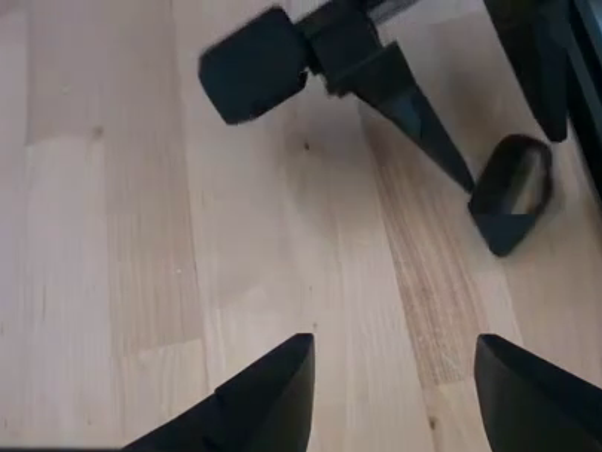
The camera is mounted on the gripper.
With 20 cm more along my pointing direction, would I still be short of the small black clip? True or false?
false
gripper axis vs the small black clip: inside 4 cm? True or false?
false
